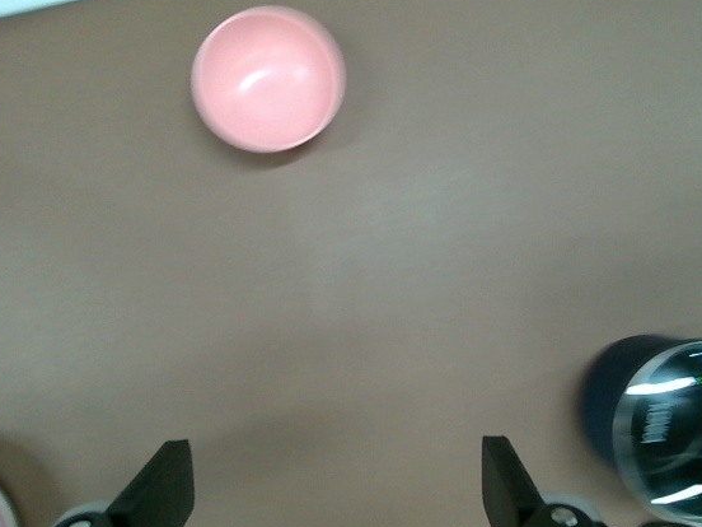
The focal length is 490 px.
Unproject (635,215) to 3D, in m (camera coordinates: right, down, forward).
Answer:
(0.314, -0.053, 0.528)

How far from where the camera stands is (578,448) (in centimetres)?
52.2

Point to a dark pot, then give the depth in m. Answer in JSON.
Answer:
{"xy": [688, 430], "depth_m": 0.417}

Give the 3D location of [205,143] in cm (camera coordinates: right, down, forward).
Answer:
(-15.0, -12.4, 51.6)

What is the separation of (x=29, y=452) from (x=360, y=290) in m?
0.372

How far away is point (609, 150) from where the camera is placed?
0.528m

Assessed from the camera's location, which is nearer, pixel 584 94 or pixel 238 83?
pixel 238 83

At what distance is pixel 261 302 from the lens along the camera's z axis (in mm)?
515

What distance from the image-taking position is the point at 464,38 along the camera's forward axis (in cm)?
52.5

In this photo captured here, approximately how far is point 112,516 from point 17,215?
0.497m

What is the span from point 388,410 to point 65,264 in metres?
0.364

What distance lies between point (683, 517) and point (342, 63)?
541 mm

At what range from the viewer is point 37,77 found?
1.680 feet

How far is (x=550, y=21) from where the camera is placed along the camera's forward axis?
52.8 centimetres

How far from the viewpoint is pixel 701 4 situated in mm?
533

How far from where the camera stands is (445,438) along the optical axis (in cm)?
51.7
